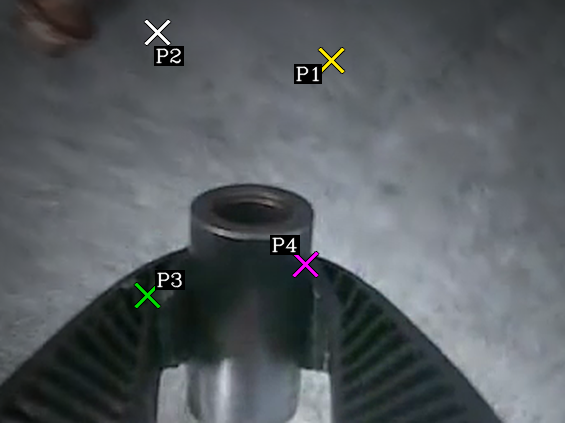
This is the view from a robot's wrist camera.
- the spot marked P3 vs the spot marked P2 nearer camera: the spot marked P3
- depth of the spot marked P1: 17.7cm
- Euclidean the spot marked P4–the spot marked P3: 2.4cm
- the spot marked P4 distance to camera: 11.3cm
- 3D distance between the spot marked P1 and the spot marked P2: 4.3cm
